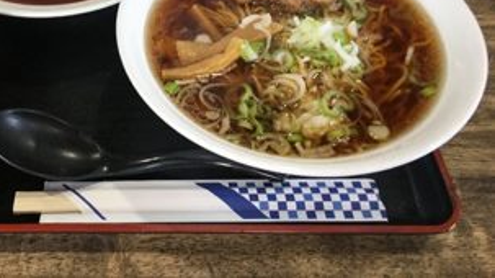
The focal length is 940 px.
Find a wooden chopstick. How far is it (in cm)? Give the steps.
Pixel: (43, 203)
Edges: (13, 201), (77, 206)
Size in the image = √((77 − 13)² + (206 − 201)²) = 64 px
True size ≈ 3.6 cm
Distance = focal length × true size ÷ size in the image = 940 × 3.6 ÷ 64 = 52.9 cm
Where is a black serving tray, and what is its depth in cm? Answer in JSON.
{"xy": [74, 97], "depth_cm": 58.3}
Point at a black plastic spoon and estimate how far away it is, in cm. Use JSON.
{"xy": [79, 151], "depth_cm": 53.7}
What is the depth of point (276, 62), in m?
0.553
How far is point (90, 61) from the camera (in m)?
0.603
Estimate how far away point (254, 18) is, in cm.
57.7
